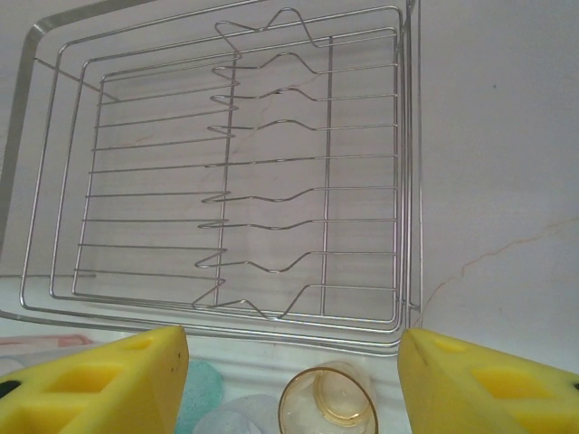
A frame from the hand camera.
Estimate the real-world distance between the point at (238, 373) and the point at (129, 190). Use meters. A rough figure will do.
About 0.26 m

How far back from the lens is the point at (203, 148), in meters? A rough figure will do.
About 0.42 m

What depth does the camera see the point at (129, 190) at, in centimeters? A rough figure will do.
About 44 cm

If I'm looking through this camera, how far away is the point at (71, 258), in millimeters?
About 457 mm

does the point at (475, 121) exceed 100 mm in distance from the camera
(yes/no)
Yes

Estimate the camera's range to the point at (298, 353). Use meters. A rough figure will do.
About 0.34 m

